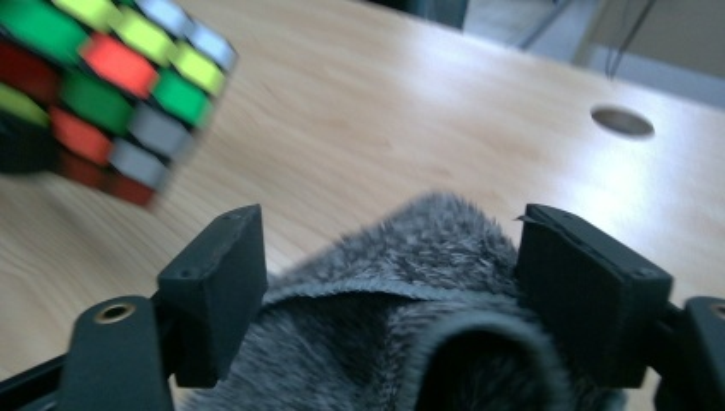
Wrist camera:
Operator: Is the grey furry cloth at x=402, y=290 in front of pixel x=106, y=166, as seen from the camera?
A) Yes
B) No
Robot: A
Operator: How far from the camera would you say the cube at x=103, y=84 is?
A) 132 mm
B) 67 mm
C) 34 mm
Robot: A
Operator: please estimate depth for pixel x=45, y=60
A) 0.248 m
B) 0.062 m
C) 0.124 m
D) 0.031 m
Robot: C
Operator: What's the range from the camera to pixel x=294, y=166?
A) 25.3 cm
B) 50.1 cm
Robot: A
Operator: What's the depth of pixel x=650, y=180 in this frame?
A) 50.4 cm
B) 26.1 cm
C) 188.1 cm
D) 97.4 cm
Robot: B
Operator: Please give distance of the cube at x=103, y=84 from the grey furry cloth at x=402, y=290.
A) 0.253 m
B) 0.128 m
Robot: B
